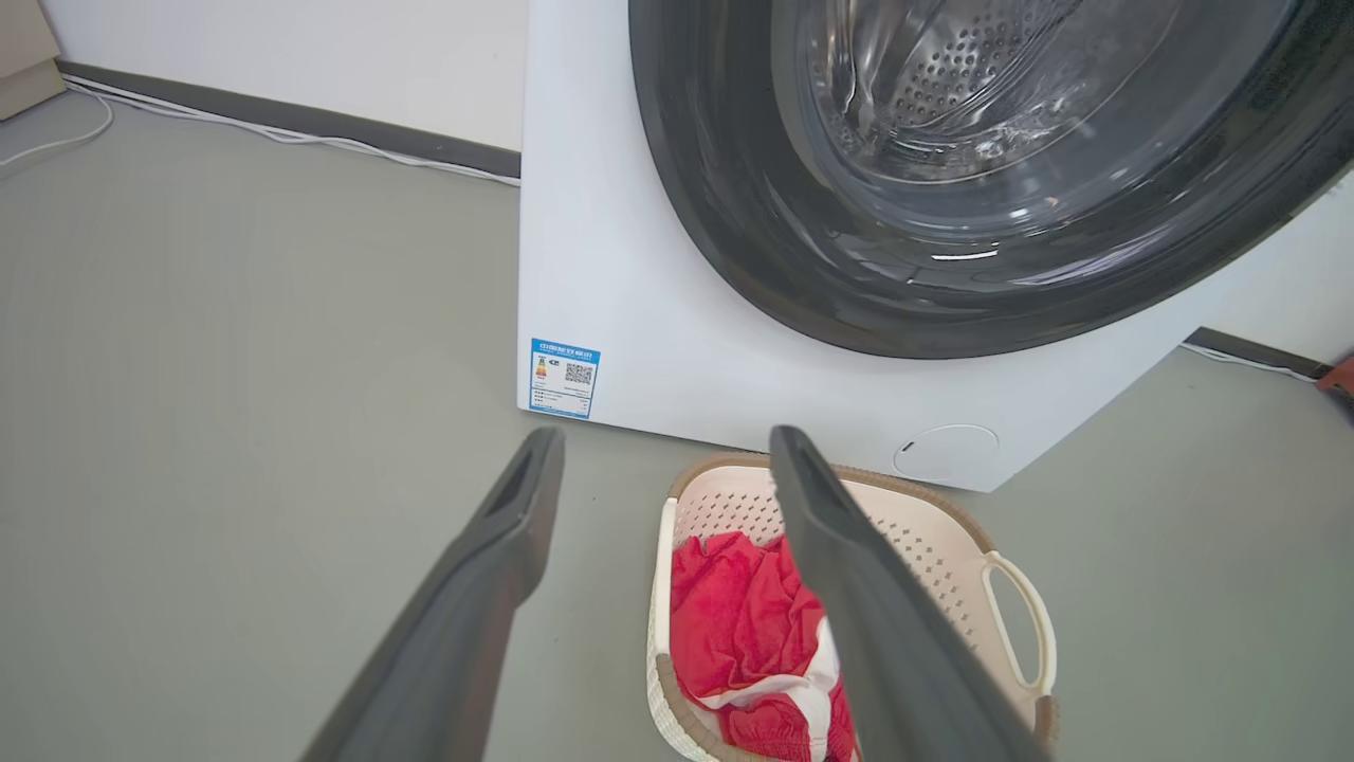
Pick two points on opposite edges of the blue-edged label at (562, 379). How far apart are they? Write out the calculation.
Actual size ≈ 6.6 cm
Endpoints: (530, 373), (594, 385)
Apparent size = √((594 − 530)² + (385 − 373)²) = 65 px
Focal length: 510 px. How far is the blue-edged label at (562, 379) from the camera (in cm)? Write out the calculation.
Depth = focal length × actual size ÷ apparent size = 510 × 6.6 ÷ 65 = 51.8 cm
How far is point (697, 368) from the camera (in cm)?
50.5
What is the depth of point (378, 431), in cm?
54.5
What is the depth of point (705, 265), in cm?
41.2
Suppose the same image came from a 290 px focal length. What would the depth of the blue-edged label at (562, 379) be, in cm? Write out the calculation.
Depth = focal length × actual size ÷ apparent size = 290 × 6.6 ÷ 65 = 29.4 cm
